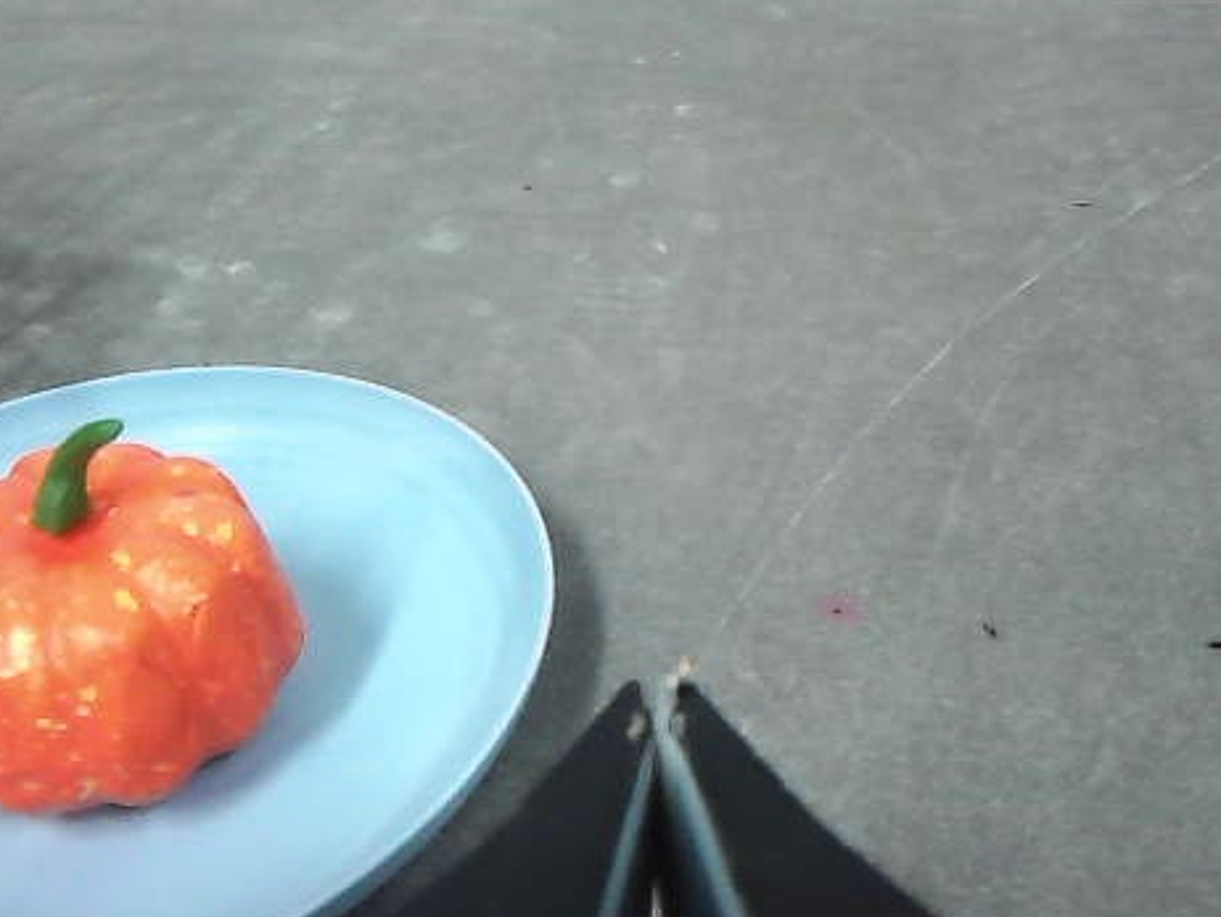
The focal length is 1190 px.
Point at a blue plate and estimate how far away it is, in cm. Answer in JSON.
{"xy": [405, 527], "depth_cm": 31.4}
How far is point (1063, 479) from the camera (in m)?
0.335
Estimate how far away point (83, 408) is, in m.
0.333
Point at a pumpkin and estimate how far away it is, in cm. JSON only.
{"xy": [88, 619], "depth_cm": 22.0}
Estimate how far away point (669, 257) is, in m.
0.443
